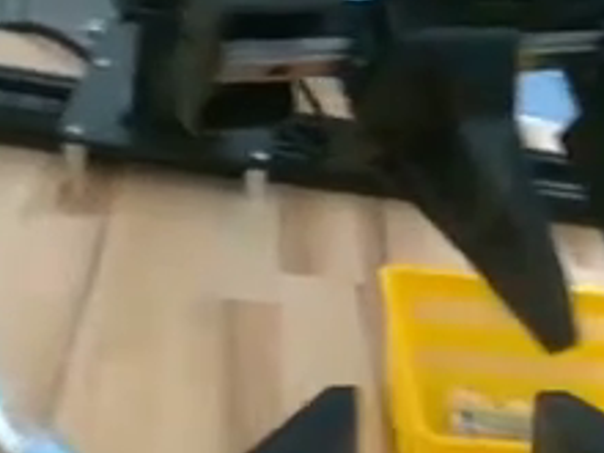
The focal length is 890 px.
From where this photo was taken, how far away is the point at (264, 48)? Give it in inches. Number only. 8.0
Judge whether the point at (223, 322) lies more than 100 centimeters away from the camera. Nope.
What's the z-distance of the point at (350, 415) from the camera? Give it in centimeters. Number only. 9.5
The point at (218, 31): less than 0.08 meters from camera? Nope.
